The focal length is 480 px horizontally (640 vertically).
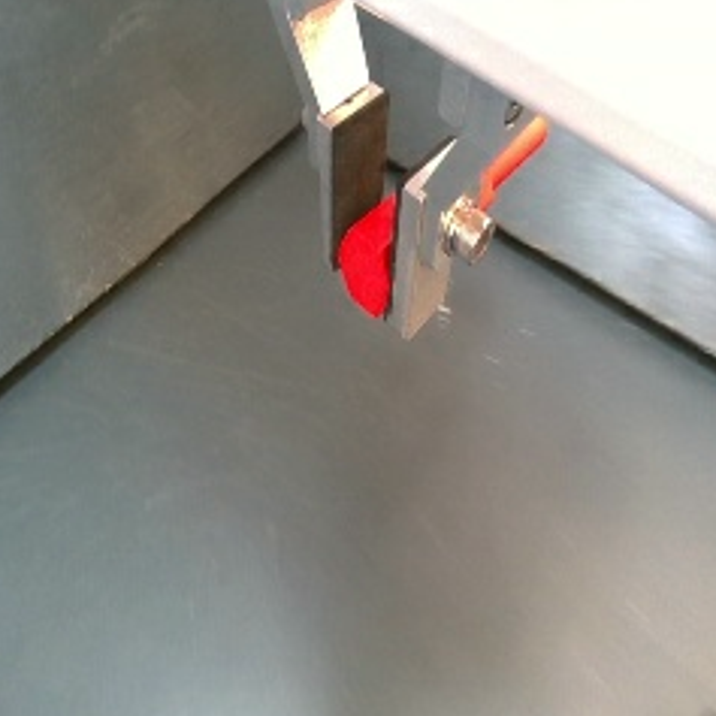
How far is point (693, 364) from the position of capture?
24.4 centimetres

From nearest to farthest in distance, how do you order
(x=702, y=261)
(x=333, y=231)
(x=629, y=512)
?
(x=333, y=231) < (x=629, y=512) < (x=702, y=261)

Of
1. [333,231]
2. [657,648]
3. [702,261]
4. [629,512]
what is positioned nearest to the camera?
[333,231]

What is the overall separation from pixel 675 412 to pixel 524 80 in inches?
8.27

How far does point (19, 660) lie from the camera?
160mm

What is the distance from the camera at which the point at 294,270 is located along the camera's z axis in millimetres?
260

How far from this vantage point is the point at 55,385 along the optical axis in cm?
21.5

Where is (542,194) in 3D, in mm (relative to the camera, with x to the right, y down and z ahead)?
(104, -69, 268)

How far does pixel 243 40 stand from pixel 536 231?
195 millimetres

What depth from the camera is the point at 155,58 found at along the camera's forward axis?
0.829ft

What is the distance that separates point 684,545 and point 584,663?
2.49 inches

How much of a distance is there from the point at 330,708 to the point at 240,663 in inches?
1.34

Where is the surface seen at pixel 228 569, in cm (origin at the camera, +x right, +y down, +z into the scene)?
(-5.0, 6.1, 18.0)

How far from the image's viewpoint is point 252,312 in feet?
0.799

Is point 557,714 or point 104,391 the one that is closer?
point 557,714

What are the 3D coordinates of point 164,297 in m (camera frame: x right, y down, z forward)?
(-0.101, -0.024, 0.245)

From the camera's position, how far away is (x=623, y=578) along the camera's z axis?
0.187 metres

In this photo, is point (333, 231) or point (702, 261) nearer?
point (333, 231)

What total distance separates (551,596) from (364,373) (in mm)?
107

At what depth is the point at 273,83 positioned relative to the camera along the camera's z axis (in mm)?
303

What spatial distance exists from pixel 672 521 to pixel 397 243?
0.526ft

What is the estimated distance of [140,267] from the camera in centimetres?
25.4

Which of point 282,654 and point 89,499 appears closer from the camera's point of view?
point 282,654
